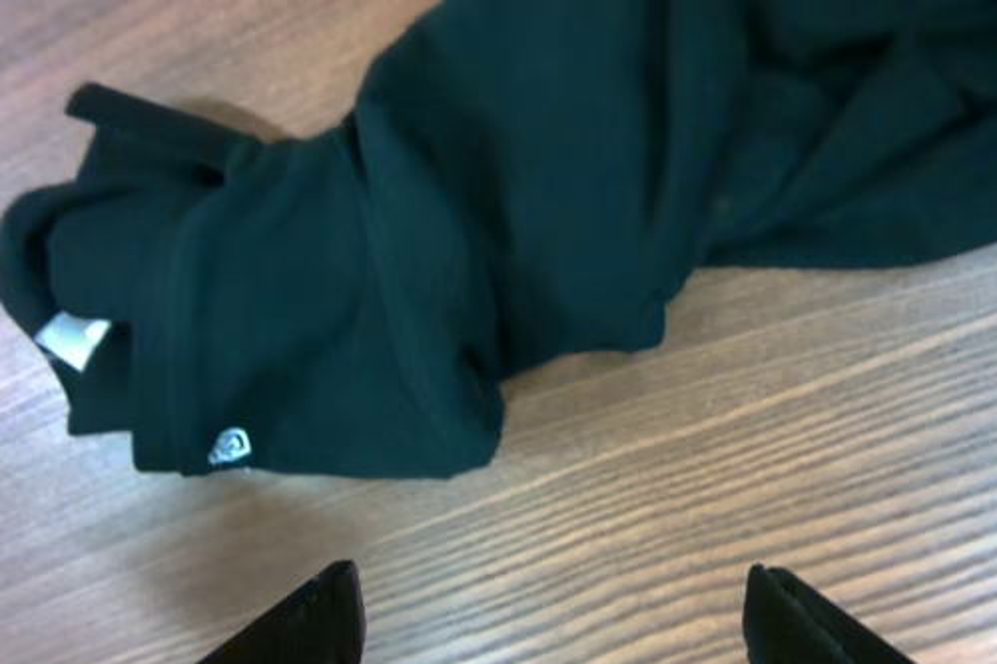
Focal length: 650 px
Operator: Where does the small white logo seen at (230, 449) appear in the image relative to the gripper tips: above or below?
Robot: above
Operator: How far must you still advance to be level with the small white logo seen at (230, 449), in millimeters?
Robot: 138
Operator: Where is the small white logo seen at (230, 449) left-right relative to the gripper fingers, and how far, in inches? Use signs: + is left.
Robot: 5.1
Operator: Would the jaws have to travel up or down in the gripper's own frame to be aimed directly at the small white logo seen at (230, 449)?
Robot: down
